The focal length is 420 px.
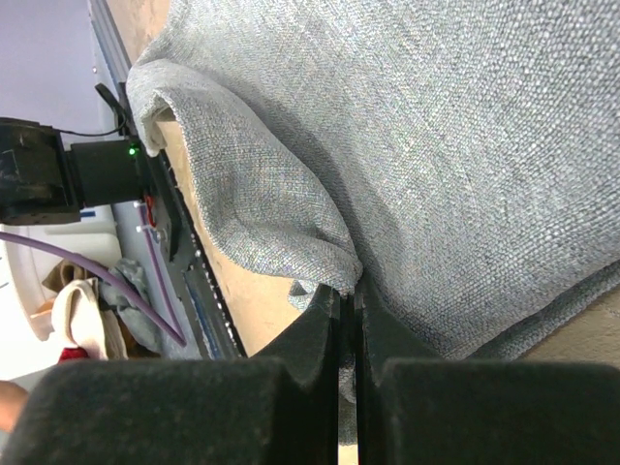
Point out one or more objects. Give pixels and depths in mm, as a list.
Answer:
- cloth (515, 145): 88 mm

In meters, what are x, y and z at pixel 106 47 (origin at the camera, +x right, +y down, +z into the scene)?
(-0.262, -0.238, 0.572)

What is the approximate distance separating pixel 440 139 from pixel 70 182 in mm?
384

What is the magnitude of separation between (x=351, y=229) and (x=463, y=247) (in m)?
0.050

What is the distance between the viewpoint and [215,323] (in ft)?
1.223

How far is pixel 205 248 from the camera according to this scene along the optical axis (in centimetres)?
35.7

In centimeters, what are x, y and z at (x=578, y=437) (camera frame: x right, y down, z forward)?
(1.9, 1.5, 2.8)

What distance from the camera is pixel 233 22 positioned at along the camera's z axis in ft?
0.624

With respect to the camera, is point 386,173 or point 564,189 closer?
point 564,189

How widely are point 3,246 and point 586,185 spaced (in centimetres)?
80.7

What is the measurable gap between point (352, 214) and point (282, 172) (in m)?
0.028

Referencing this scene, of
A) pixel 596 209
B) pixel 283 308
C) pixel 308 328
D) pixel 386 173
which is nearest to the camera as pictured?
pixel 596 209

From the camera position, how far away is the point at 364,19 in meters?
0.123

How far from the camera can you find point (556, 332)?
92mm

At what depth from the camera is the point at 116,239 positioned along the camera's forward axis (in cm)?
82.0

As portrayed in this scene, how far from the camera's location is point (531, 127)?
0.275 feet

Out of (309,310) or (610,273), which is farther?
(309,310)

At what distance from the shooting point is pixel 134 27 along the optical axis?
0.421 meters
